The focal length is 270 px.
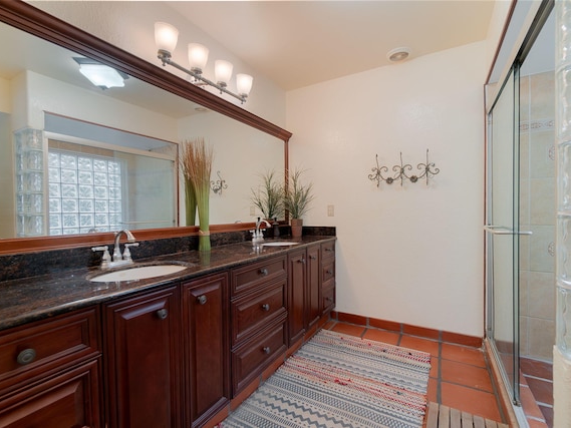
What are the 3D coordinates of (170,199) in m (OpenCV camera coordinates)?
(-0.75, -0.09, 1.75)

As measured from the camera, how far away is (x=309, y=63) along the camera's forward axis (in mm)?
2354

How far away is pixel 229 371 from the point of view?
1373 millimetres

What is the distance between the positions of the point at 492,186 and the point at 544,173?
1.17 feet

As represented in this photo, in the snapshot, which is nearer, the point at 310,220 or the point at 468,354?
the point at 468,354

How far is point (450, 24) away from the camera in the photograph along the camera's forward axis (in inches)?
72.7

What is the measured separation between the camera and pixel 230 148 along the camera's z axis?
221 cm

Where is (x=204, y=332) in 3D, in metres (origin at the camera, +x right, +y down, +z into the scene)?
(-0.37, 0.55, 1.23)

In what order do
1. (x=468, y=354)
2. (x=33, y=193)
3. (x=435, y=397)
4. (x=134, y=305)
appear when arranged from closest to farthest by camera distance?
(x=134, y=305) → (x=33, y=193) → (x=435, y=397) → (x=468, y=354)

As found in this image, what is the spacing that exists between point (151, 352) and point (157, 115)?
1.35 meters

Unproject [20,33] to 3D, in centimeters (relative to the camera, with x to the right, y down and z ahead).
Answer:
(-110, -75, 112)

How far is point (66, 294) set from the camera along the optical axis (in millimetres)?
881

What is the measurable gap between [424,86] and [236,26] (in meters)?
1.59

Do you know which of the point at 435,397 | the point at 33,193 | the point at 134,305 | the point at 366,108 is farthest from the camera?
the point at 366,108

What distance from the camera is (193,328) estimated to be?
1.18m

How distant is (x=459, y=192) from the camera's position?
83.5 inches

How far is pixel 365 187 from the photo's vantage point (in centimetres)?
248

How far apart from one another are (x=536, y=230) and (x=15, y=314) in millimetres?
2430

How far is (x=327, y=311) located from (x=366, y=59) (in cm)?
229

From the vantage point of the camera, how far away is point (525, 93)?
154 cm

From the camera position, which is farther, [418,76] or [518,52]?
[418,76]

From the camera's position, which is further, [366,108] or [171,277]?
[366,108]

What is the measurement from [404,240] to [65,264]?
7.67 ft
